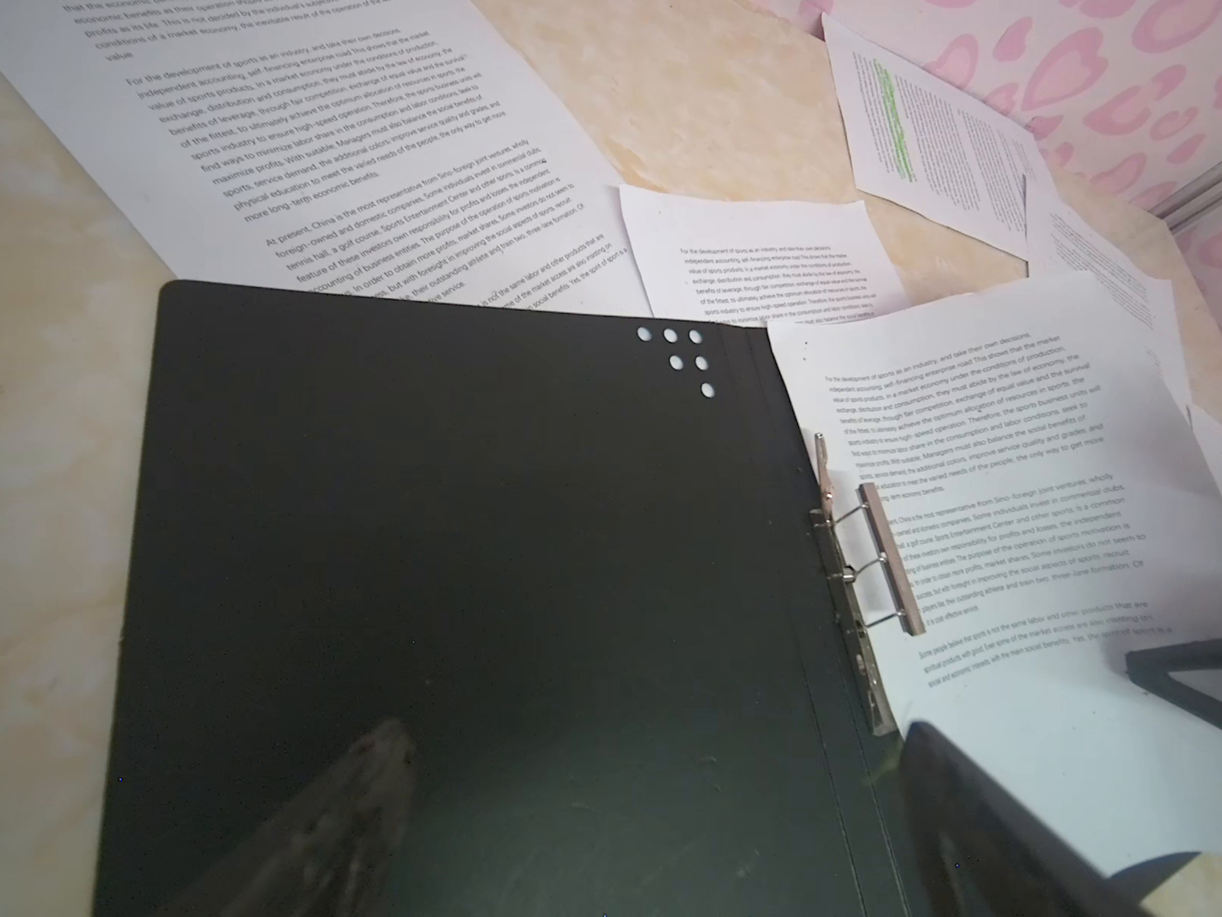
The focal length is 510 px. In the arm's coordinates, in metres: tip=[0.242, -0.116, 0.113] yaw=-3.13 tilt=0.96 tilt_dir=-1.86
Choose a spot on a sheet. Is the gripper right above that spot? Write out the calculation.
Sheet: at (742, 262)
Where the gripper would land: (533, 736)
Error right in the picture ≈ 0.105 m
Error up in the picture ≈ 0.237 m
Picture right, in the arm's axes = (cos(yaw), sin(yaw)) = (cos(-3.13), sin(-3.13)) = (-1.000, -0.012)
Picture up, in the arm's axes = (-sin(yaw), cos(yaw)) = (0.012, -1.000)
Move = error right · picture right + error up · picture up = 0.105 · (-1.000, -0.012) + 0.237 · (0.012, -1.000) = (-0.102, -0.238) m
Target = tip + move = (0.242, -0.116) + (-0.102, -0.238) = (0.140, -0.354) m
Distance to move = √((-0.102)² + (-0.238)²) = 0.259 m
Lined up (within 0.02 m)? 0.259 ≥ 0.02, so no
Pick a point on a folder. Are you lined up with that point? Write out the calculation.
Folder: at (488, 533)
Where the gripper would land: (533, 736)
Error right in the picture ≈ -0.023 m
Error up in the picture ≈ 0.065 m
Picture right, in the arm's axes = (cos(yaw), sin(yaw)) = (cos(-3.13), sin(-3.13)) = (-1.000, -0.012)
Picture up, in the arm's axes = (-sin(yaw), cos(yaw)) = (0.012, -1.000)
Move = error right · picture right + error up · picture up = -0.023 · (-1.000, -0.012) + 0.065 · (0.012, -1.000) = (0.024, -0.065) m
Target = tip + move = (0.242, -0.116) + (0.024, -0.065) = (0.266, -0.181) m
Distance to move = √(0.024² + (-0.065)²) = 0.069 m
Lined up (within 0.02 m)? 0.069 ≥ 0.02, so no
